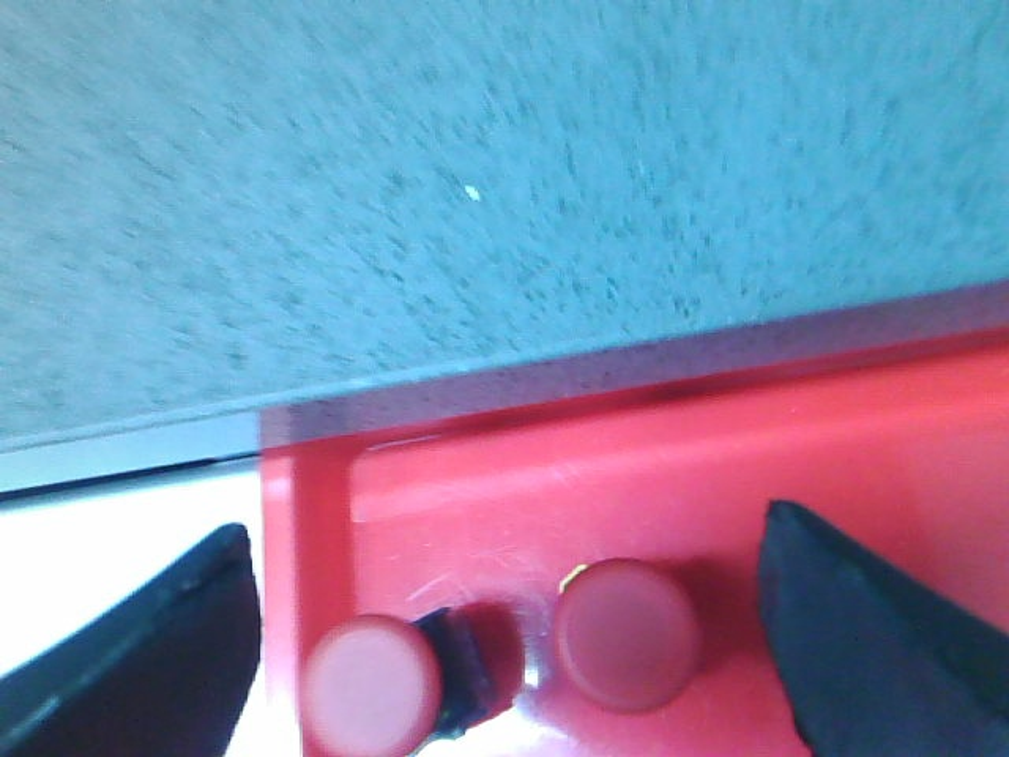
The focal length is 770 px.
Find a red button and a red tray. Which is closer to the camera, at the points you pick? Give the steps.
Red button: at (625, 622), depth ≈ 19.2 cm
Red tray: at (470, 511), depth ≈ 28.4 cm
Comparison: 19.2 < 28.4
Answer: red button
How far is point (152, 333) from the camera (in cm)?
22.0
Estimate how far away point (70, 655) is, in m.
0.079
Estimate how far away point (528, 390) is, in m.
0.220
